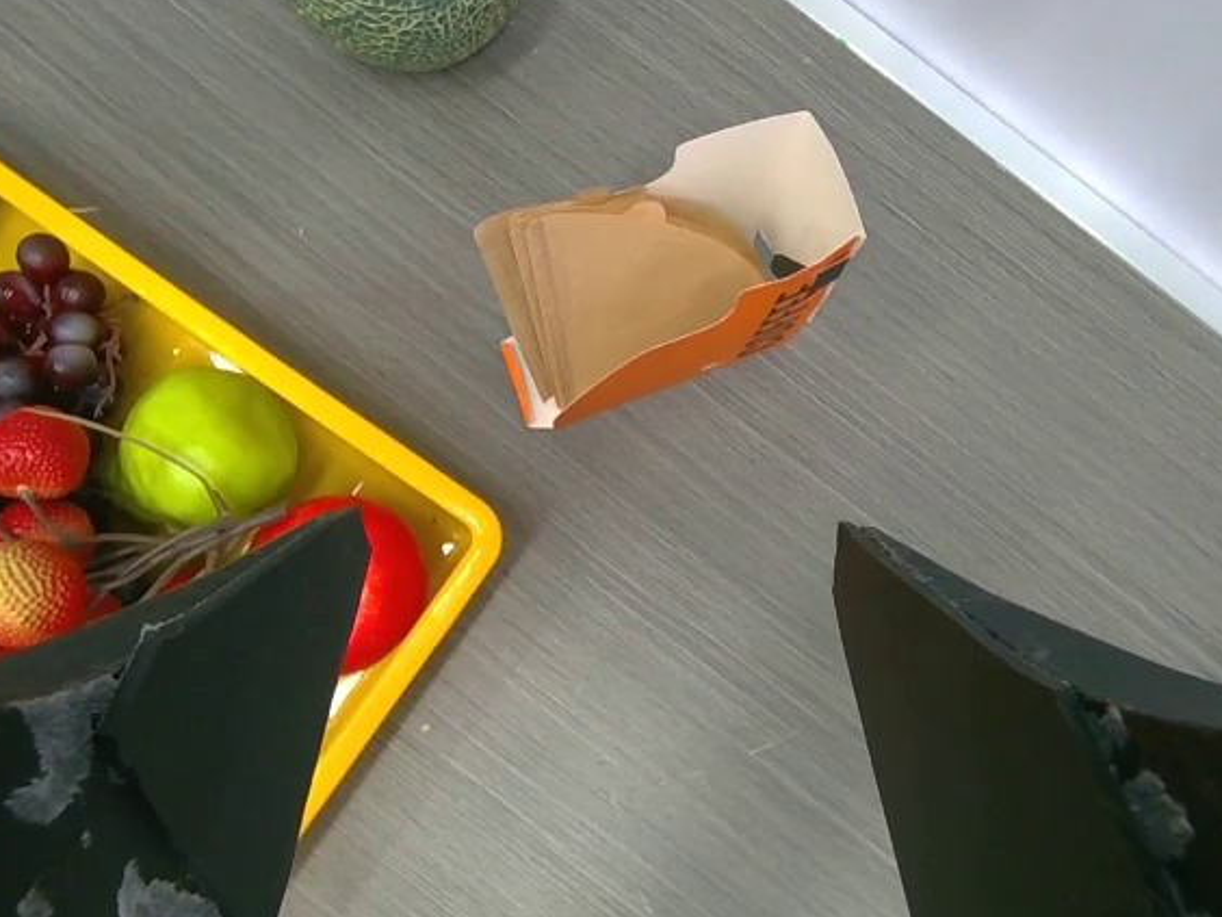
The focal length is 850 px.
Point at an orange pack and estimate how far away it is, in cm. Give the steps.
Pixel: (633, 291)
Opposite edges: (511, 326), (852, 198)
Size in pixels = √((852 - 511)² + (326 - 198)²) = 364 px
True size ≈ 15.4 cm
Depth = focal length · true size / size in pixels = 850 · 15.4 / 364 = 36.0 cm
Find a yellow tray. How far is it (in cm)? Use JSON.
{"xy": [449, 540], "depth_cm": 40.7}
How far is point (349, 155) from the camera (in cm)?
43.3
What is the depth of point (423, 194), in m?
0.433
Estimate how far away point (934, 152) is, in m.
0.455
